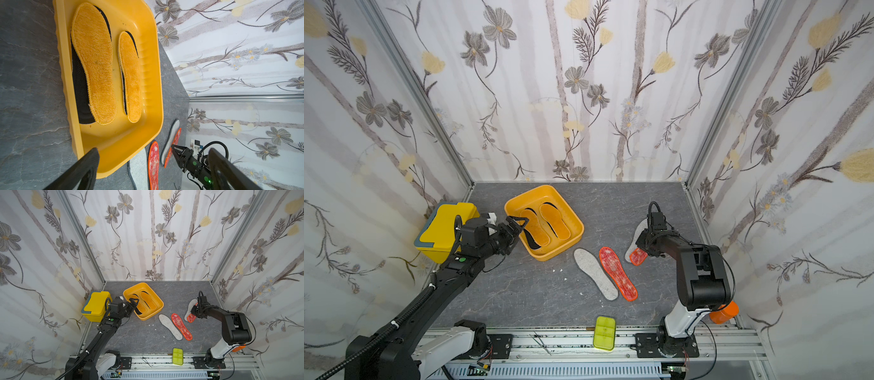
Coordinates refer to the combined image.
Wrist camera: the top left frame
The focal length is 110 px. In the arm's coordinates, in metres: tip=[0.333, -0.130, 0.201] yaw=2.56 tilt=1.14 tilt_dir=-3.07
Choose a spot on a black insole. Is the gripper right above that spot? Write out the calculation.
Black insole: at (79, 85)
Going straight down, the gripper lands at: (64, 130)
Error right in the image ≈ 0.008 m
Error up in the image ≈ 0.077 m
Image right, in the arm's axes = (cos(yaw), sin(yaw)) = (cos(2.56), sin(2.56)) = (-0.836, 0.549)
Image up, in the arm's axes = (-sin(yaw), cos(yaw)) = (-0.549, -0.836)
Move = error right · image right + error up · image up = 0.008 · (-0.836, 0.549) + 0.077 · (-0.549, -0.836) = (-0.049, -0.060) m
New position = tip + move = (0.333, -0.130) + (-0.049, -0.060) = (0.284, -0.190) m
Distance to move = √((-0.049)² + (-0.060)²) = 0.077 m
Lined up (within 0.02 m)? 0.077 ≥ 0.02, so no
